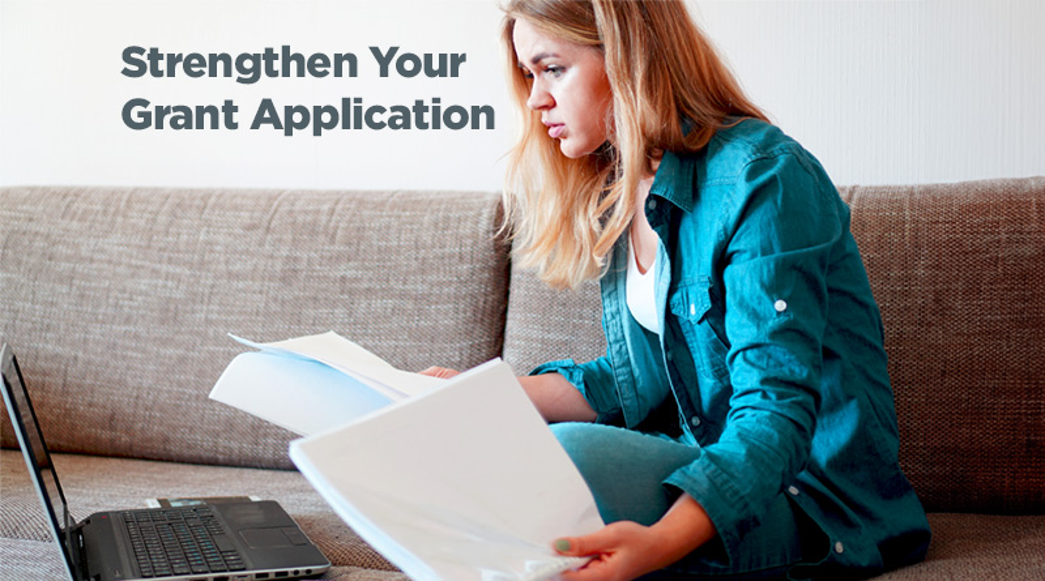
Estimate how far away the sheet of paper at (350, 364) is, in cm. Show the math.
Edges: (231, 334), (407, 398)
Actual span ≈ 19.1 cm
Span in pixels = √((407 - 231)² + (398 - 334)²) = 187 px
Focal length ≈ 930 px
Depth = focal length × actual span / span in pixels = 930 × 19.1 / 187 = 95.0 cm
